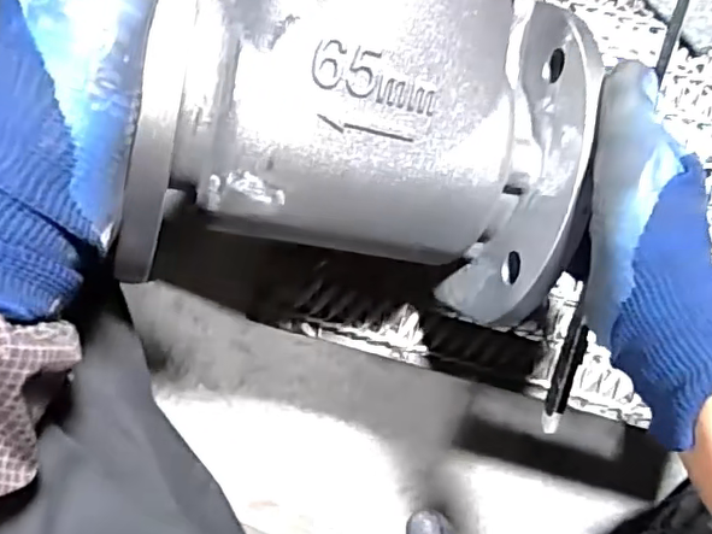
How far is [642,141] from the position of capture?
10.78 inches

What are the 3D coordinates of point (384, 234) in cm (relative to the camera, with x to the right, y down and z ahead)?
(1.5, -1.6, 34.1)

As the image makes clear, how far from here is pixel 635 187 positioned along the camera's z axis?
0.271m

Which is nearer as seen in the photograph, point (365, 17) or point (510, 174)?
point (365, 17)

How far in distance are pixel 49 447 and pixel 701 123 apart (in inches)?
17.65

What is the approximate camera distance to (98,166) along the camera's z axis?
23.4cm

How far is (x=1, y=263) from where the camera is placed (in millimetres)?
223

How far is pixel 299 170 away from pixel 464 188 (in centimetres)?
7.7

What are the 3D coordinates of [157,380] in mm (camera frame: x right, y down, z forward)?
(-183, 107, 684)

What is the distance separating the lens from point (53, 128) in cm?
22.1

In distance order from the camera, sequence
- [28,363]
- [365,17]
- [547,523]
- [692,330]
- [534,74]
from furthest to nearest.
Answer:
1. [547,523]
2. [534,74]
3. [365,17]
4. [692,330]
5. [28,363]

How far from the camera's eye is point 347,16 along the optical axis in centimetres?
28.4

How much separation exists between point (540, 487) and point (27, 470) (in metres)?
0.521

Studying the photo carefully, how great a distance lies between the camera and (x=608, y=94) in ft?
0.989

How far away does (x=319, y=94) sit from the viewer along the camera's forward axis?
0.963 feet

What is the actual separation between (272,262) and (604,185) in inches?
9.76

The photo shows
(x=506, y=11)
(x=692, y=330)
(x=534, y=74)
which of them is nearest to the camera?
(x=692, y=330)

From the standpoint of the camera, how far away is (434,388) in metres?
0.666

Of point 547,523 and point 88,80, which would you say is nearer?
point 88,80

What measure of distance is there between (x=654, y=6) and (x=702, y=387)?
1.127ft

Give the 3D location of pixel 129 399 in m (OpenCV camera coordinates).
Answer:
(-0.108, 0.064, 0.354)

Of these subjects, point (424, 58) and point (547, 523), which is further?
point (547, 523)

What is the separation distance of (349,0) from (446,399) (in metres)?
0.459
